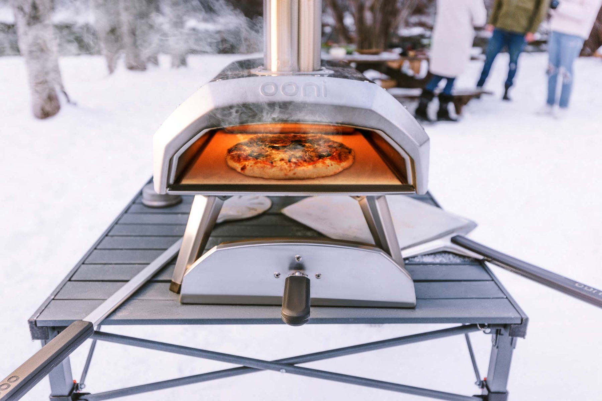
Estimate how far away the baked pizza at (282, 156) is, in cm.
112.3
